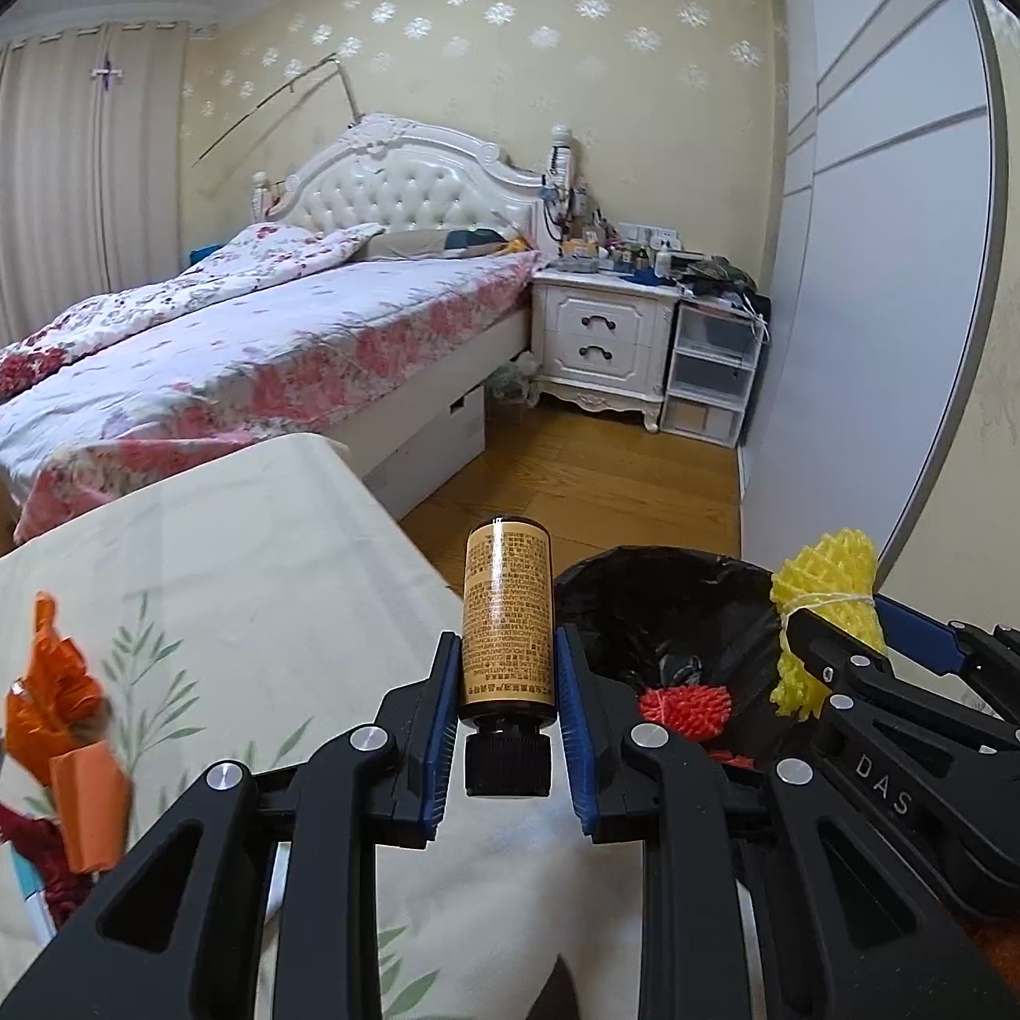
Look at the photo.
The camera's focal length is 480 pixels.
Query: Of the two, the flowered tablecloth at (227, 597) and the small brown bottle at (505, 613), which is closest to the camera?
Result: The small brown bottle
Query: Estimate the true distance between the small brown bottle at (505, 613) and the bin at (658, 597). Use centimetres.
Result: 30.6 centimetres
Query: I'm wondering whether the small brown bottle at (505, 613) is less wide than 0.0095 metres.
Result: No
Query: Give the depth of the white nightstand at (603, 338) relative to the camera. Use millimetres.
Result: 1648 millimetres
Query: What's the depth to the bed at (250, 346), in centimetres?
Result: 71.4 centimetres
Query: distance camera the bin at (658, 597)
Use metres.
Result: 0.386 metres
